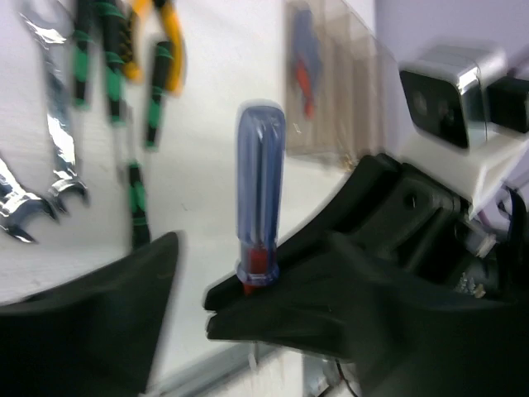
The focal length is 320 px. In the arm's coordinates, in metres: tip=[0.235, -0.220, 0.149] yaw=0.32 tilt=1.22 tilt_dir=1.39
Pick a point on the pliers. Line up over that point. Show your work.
Pliers: pixel (131, 47)
Spot straight below the gripper: (97, 235)
Offset right in the picture ≈ 0.013 m
Offset up in the picture ≈ 0.151 m
Picture right, in the arm's axes = (cos(yaw), sin(yaw)) = (cos(0.32), sin(0.32)) = (0.949, 0.315)
Picture up, in the arm's axes = (-sin(yaw), cos(yaw)) = (-0.315, 0.949)
Move = offset right * picture right + offset up * picture up = 0.013 * (0.949, 0.315) + 0.151 * (-0.315, 0.949) = (-0.035, 0.147) m
New position = tip + move = (0.235, -0.220) + (-0.035, 0.147) = (0.200, -0.073) m
Length of the move = sqrt((-0.035)^2 + 0.147^2) = 0.151 m
Lined up to begin with (within 0.02 m)? 0.151 >= 0.02, so no
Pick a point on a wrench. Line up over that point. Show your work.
Wrench: pixel (52, 35)
Spot straight below the gripper: (97, 235)
Offset right in the picture ≈ -0.039 m
Offset up in the picture ≈ 0.140 m
Picture right, in the arm's axes = (cos(yaw), sin(yaw)) = (cos(0.32), sin(0.32)) = (0.949, 0.315)
Picture up, in the arm's axes = (-sin(yaw), cos(yaw)) = (-0.315, 0.949)
Move = offset right * picture right + offset up * picture up = -0.039 * (0.949, 0.315) + 0.140 * (-0.315, 0.949) = (-0.081, 0.121) m
New position = tip + move = (0.235, -0.220) + (-0.081, 0.121) = (0.154, -0.099) m
Length of the move = sqrt((-0.081)^2 + 0.121^2) = 0.146 m
Lined up to begin with (within 0.02 m)? 0.146 >= 0.02, so no
